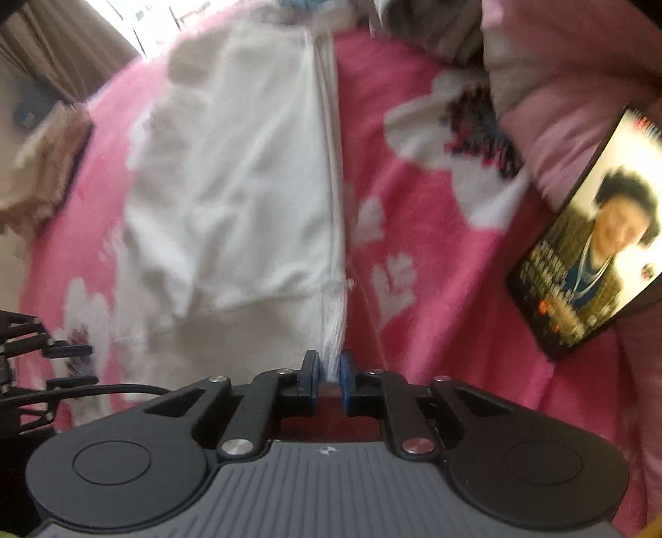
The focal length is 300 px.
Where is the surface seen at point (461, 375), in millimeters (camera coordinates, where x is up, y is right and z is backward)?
(-59, 86, -181)

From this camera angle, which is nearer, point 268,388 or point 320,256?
point 268,388

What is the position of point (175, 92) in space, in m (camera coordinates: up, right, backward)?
(0.278, -0.221, -0.342)

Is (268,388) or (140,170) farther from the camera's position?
(140,170)

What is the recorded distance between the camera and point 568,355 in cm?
15.4

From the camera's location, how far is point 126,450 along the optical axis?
4.6 cm

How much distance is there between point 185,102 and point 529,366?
1.534ft

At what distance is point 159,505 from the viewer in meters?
0.036

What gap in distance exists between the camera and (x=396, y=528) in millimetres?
36

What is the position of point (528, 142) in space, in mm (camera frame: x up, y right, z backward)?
(107, 151, -179)

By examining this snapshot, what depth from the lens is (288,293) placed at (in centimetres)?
17.0

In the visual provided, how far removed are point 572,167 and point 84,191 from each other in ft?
2.255

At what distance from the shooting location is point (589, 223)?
12.6 centimetres

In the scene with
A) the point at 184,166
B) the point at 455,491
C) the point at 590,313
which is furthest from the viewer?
the point at 184,166

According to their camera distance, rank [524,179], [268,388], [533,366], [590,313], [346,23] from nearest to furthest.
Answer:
[268,388] → [590,313] → [533,366] → [524,179] → [346,23]

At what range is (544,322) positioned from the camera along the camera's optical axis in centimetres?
16.9

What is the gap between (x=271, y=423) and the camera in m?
0.066

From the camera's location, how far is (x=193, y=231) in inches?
8.39

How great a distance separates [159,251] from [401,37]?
1.066ft

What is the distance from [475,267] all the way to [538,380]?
90 mm

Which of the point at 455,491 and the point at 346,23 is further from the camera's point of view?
the point at 346,23

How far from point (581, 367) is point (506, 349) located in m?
0.062

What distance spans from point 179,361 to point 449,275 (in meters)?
0.197
